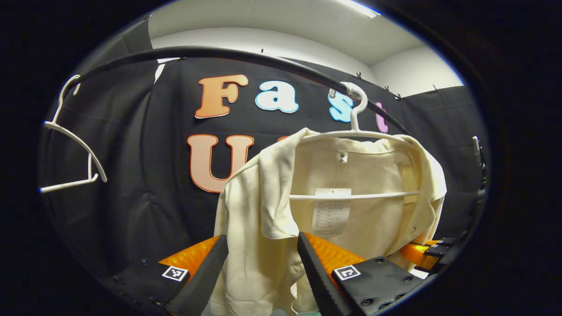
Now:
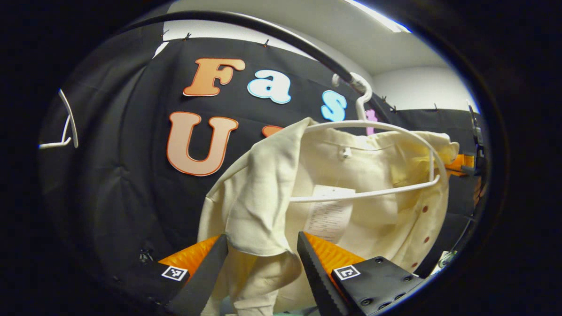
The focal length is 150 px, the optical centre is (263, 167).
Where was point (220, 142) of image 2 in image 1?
[240, 160]
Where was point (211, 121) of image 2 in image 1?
[228, 140]
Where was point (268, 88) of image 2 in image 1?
[275, 99]
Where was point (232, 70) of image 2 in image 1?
[237, 86]
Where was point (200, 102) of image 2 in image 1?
[214, 122]
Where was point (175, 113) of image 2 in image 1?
[192, 137]
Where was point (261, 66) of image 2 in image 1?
[264, 78]
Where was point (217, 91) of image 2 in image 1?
[227, 110]
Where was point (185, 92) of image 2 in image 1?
[197, 115]
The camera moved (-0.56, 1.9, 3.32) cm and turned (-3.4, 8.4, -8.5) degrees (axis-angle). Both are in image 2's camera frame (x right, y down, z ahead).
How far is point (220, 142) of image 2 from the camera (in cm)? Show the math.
Same point in image 1: (240, 160)
Lens distortion: small
Corrected for the turn = (240, 160) rotated by (3.4, -8.4, 8.5) degrees = (219, 146)
Parallax in y = 146 − 142 = 4 px, too small to triangulate
Depth by eye ≈ 66.4 cm
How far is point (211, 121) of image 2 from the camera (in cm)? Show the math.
Same point in image 1: (228, 140)
Lens distortion: too large to triangulate
Depth by eye ≈ 64.4 cm
